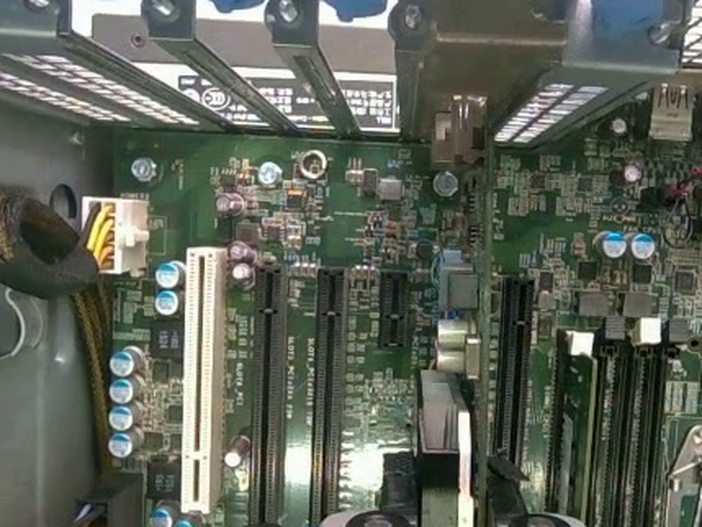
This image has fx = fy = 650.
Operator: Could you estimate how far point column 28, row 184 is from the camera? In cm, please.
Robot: 18.8 cm.
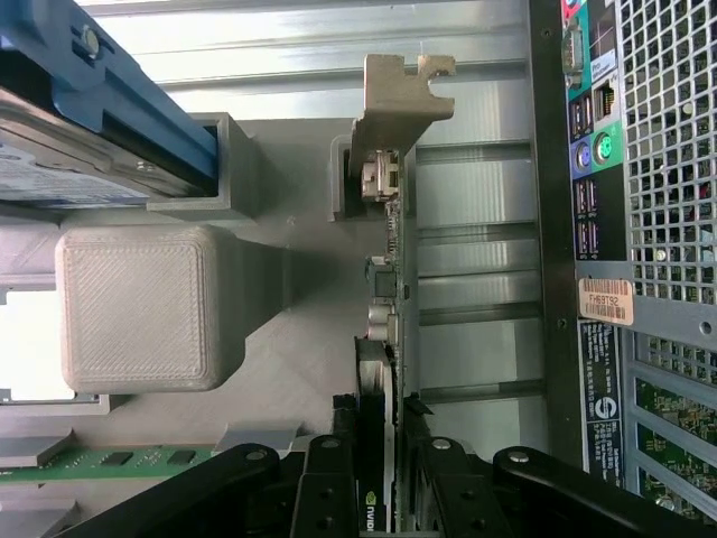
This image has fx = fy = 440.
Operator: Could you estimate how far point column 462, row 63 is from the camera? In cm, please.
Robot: 21.6 cm.
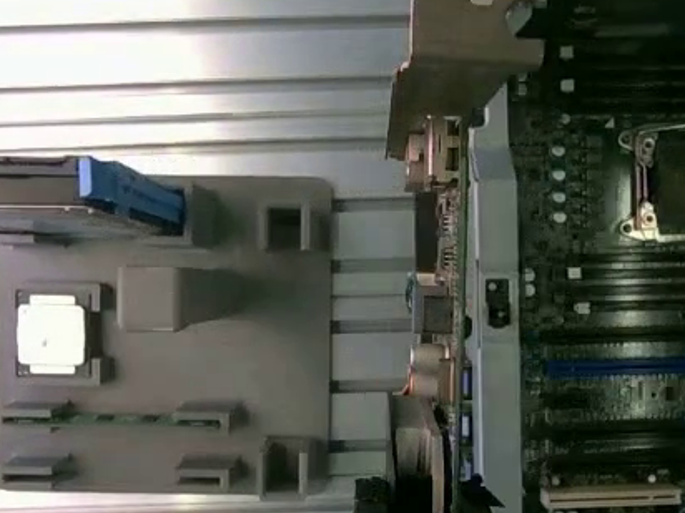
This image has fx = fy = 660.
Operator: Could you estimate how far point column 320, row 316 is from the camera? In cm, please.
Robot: 42.9 cm.
